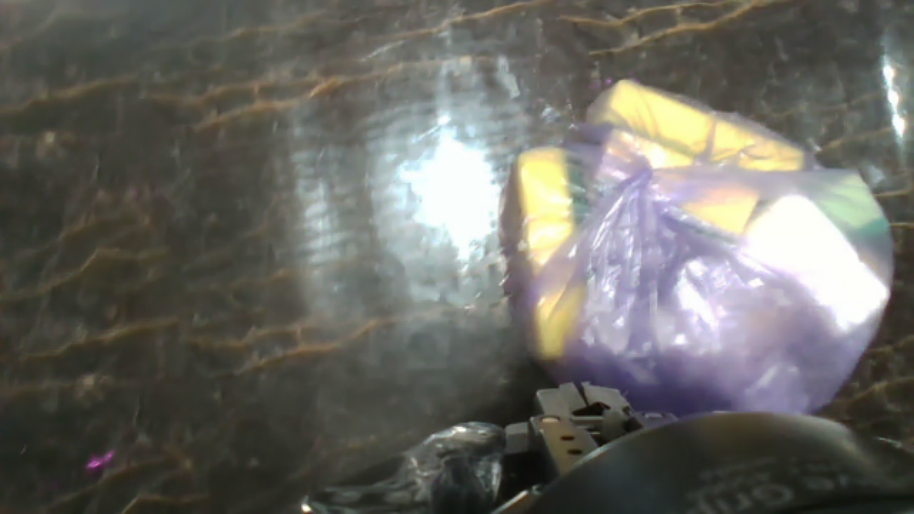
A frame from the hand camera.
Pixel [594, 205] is 3.9 in above the tabletop.
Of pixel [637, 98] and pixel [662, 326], pixel [662, 326] is higher.
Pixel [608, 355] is 4.4 in above the tabletop.
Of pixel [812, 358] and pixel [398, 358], pixel [398, 358] is lower.
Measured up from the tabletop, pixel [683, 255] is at 4.7 in.
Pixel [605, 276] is 4.2 in above the tabletop.
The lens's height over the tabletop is 15.4 in.
